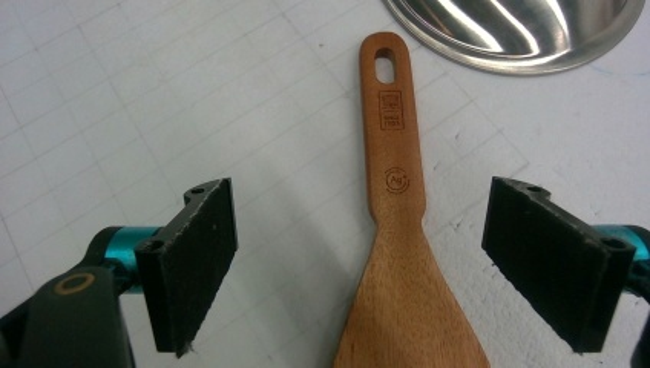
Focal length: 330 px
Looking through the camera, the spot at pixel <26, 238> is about 14.8 centimetres away.
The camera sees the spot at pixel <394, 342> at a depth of 12.9 centimetres.
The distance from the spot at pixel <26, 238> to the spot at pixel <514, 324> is 21.5 centimetres.
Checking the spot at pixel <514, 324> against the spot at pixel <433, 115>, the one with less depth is the spot at pixel <514, 324>.
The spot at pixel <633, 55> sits 16.7 centimetres from the camera.
